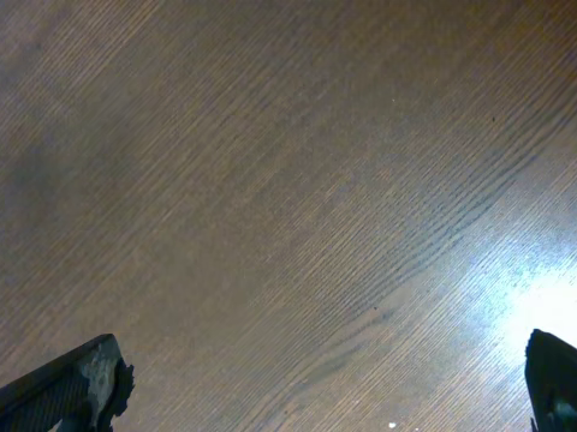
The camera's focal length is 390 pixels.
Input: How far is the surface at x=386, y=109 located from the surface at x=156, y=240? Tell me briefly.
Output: About 19.4 centimeters, straight-line.
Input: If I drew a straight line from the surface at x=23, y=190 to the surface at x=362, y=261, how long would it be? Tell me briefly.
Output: Looks like 25.1 centimeters.
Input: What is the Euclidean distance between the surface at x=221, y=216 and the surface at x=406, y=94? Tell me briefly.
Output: That's roughly 16.4 centimeters.
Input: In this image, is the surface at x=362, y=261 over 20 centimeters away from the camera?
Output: Yes
